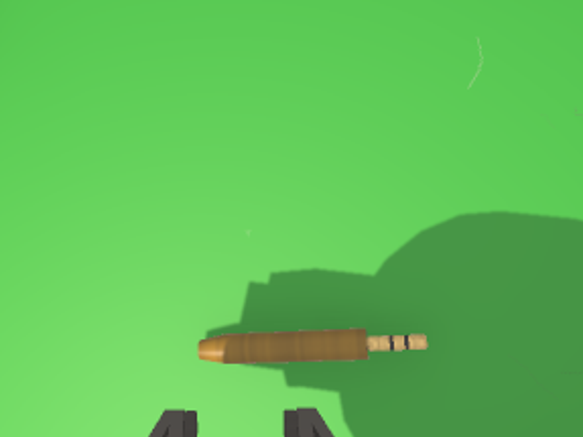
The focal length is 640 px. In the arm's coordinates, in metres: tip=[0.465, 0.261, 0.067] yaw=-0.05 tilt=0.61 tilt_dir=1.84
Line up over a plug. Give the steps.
Plug: at (301, 346)
Going straight down, the gripper lands at: (273, 365)
Offset right in the image: about 0.008 m
Offset up in the image: about 0.006 m
Image right, in the arm's axes = (cos(yaw), sin(yaw)) = (cos(-0.05), sin(-0.05)) = (0.999, -0.050)
Image up, in the arm's axes = (-sin(yaw), cos(yaw)) = (0.050, 0.999)
Move = offset right * image right + offset up * image up = 0.008 * (0.999, -0.050) + 0.006 * (0.050, 0.999) = (0.008, 0.006) m
Target = tip + move = (0.465, 0.261) + (0.008, 0.006) = (0.473, 0.267) m
Distance to move = sqrt(0.008^2 + 0.006^2) = 0.010 m
Lined up to begin with (within 0.02 m)? 0.010 < 0.02, so yes
